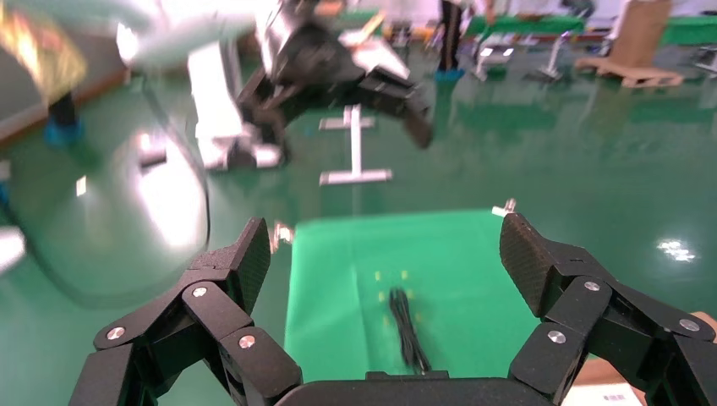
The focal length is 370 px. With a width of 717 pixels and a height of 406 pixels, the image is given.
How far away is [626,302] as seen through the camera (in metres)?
0.096
